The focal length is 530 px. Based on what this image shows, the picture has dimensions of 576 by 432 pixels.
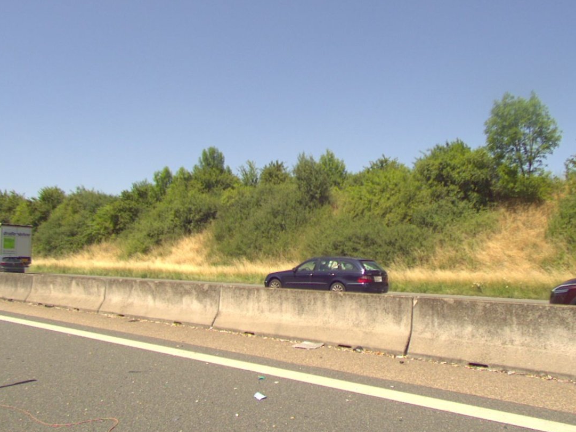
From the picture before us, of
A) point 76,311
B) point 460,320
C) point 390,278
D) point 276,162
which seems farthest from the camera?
point 276,162

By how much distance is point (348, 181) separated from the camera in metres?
48.6

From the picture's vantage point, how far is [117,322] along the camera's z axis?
10837 millimetres

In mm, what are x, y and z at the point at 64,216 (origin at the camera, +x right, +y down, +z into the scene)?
(-26454, 2, 62996)

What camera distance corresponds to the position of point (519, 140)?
1230 inches

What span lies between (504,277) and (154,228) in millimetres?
34451

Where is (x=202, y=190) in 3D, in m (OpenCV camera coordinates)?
(-9.62, -2.79, 60.37)

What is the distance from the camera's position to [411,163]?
3834 centimetres

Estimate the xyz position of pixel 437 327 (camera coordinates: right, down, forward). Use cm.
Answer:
(200, 145, 702)

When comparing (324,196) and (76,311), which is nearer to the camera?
(76,311)

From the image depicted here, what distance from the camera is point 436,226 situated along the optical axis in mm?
31907

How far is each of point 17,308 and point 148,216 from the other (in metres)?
39.8

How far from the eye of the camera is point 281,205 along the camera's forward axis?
40666 mm

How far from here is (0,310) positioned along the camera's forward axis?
1327cm

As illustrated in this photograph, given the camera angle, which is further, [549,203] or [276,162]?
[276,162]

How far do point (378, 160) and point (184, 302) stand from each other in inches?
1490

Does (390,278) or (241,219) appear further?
(241,219)

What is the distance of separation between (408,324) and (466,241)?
951 inches

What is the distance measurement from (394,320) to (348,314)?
2.61ft

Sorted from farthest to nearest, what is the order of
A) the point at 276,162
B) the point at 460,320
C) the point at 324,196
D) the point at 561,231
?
the point at 276,162
the point at 324,196
the point at 561,231
the point at 460,320

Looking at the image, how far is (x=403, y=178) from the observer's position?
34776 mm

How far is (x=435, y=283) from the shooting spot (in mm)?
16444

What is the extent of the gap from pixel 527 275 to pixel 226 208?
90.4 feet
